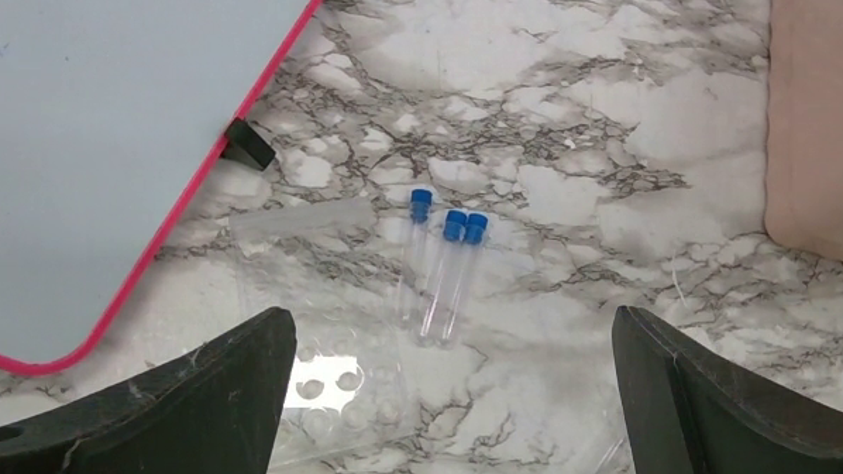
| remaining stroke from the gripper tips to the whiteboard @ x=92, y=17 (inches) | 7 |
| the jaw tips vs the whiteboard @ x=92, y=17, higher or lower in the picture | lower |
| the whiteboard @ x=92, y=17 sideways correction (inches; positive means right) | -7 |
